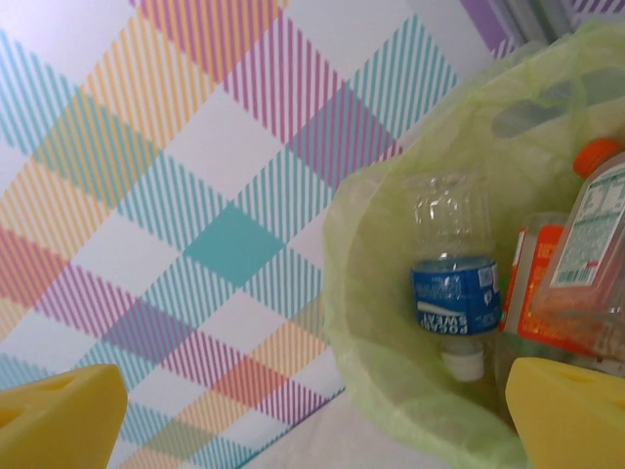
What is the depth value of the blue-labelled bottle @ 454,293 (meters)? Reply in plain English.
The depth of the blue-labelled bottle @ 454,293 is 0.271m.

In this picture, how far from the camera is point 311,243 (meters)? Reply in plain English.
Point 311,243 lies at roughly 0.473m from the camera.

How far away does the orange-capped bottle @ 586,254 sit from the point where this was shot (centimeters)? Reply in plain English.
Along the camera's viewing axis, the orange-capped bottle @ 586,254 is 19.2cm out.

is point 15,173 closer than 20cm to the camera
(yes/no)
No.

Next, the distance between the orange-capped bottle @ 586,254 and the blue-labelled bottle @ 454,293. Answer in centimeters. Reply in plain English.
The orange-capped bottle @ 586,254 and the blue-labelled bottle @ 454,293 sit about 9.3cm from each other.

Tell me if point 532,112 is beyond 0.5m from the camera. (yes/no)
No.

